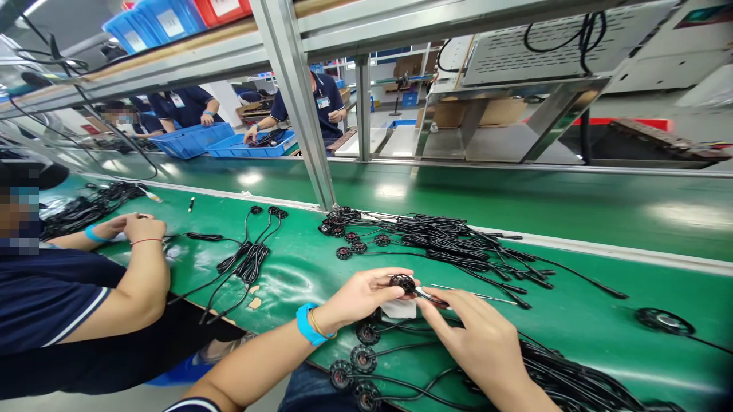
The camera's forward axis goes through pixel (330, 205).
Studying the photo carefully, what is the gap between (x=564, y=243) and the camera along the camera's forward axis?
0.40 metres

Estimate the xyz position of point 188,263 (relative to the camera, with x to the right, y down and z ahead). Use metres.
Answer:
(-0.392, 0.212, 0.496)

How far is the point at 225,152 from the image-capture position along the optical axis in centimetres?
116.8

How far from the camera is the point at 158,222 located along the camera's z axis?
0.52 meters

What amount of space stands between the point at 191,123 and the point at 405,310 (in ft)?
6.94

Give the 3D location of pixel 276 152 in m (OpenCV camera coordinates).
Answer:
(-0.308, -0.411, 1.035)

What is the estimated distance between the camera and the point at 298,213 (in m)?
0.60

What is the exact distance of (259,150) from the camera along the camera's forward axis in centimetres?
106.0

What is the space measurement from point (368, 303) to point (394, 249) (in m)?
0.21

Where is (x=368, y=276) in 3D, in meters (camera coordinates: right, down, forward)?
(0.061, 0.150, 0.289)

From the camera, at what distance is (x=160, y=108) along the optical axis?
4.766ft

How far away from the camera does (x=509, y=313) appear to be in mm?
309

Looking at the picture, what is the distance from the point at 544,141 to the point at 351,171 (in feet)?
2.15

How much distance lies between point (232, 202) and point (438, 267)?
2.376ft

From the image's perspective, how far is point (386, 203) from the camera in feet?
3.00

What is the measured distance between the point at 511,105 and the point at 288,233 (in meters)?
1.41

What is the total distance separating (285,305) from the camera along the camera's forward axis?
1.165ft

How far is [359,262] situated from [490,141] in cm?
102.3
